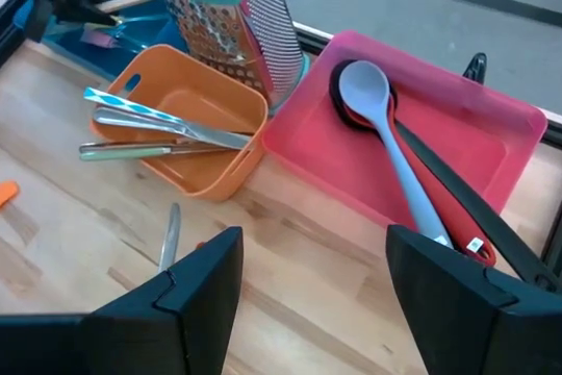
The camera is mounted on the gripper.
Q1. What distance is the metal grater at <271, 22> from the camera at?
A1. Roughly 36.3 centimeters from the viewpoint.

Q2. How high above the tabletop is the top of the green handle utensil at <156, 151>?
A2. It reaches 7.4 centimeters.

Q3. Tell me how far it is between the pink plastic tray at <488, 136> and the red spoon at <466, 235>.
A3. Roughly 17.5 centimeters in a straight line.

